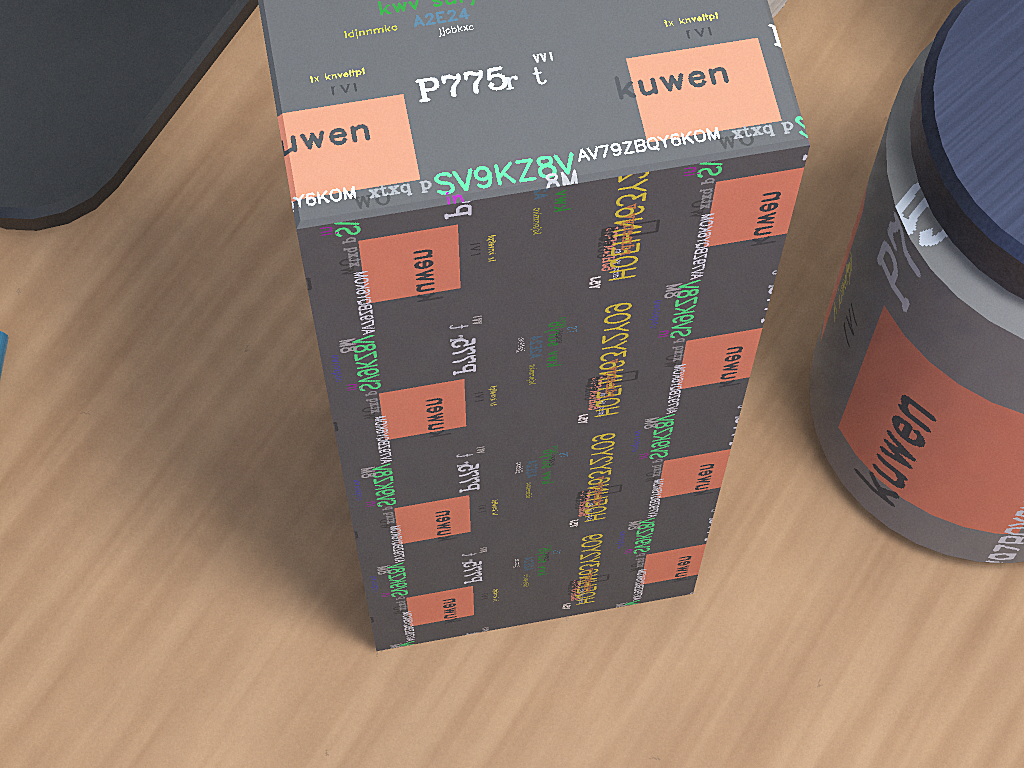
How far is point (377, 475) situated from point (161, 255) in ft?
0.529

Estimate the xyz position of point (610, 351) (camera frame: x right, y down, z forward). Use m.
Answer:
(0.017, -0.006, 0.346)

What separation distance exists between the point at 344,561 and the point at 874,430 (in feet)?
0.420

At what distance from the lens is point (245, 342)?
504 millimetres

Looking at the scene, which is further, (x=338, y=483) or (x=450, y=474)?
(x=338, y=483)

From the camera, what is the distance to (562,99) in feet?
0.973

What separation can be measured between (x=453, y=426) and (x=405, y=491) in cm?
2.8

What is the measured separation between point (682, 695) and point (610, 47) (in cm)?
20.8

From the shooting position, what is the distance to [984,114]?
0.375m

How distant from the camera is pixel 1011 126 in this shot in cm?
37.3

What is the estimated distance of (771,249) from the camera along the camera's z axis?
1.058ft

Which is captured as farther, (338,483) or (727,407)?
(338,483)

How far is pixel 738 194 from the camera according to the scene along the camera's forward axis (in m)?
0.304

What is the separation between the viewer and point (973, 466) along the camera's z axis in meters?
0.430

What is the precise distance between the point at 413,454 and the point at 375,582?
66 millimetres

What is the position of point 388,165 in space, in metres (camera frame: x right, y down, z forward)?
(-0.018, -0.032, 0.292)

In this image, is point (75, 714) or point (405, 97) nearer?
point (405, 97)

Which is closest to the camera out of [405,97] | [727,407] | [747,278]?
[405,97]

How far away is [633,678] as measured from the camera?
0.469 metres

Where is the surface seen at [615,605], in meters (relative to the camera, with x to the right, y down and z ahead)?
(0.024, 0.052, 0.473)

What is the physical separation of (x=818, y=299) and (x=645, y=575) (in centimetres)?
9.6

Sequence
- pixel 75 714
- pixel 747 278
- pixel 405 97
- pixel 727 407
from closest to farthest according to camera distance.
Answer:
1. pixel 405 97
2. pixel 747 278
3. pixel 727 407
4. pixel 75 714

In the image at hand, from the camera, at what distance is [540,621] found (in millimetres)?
474
